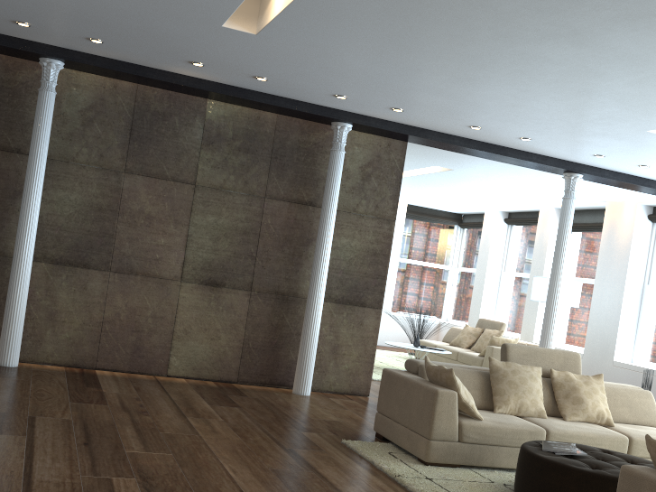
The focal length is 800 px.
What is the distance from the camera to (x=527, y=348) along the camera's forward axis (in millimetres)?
6932

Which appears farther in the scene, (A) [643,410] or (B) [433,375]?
(A) [643,410]

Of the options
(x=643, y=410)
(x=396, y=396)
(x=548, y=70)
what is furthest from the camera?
(x=643, y=410)

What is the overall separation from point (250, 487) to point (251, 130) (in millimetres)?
4652

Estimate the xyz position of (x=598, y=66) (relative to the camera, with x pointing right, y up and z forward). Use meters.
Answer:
(1.87, 1.24, 5.61)

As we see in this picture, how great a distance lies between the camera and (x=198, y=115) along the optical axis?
8.26 metres

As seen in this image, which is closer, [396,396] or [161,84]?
[396,396]

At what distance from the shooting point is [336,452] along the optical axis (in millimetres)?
5881

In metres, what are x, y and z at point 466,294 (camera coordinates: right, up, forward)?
(2.87, -1.02, 16.68)

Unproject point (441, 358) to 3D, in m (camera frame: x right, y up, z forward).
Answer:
(1.92, -1.91, 13.52)

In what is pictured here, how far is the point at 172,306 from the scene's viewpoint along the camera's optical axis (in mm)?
8205

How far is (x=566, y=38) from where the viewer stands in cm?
514

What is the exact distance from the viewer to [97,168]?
313 inches

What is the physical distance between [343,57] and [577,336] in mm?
8394

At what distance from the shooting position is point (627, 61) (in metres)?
5.42

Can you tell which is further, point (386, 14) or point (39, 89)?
point (39, 89)

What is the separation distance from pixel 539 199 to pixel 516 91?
6.75 m

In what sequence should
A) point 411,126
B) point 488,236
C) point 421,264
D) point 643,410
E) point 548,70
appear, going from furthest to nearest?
1. point 421,264
2. point 488,236
3. point 411,126
4. point 643,410
5. point 548,70

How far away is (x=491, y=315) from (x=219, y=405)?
9.40m

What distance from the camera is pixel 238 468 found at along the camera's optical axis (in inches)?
197

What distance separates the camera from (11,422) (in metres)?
5.28

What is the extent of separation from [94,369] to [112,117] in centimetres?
252

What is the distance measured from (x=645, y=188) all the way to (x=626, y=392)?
3.46m
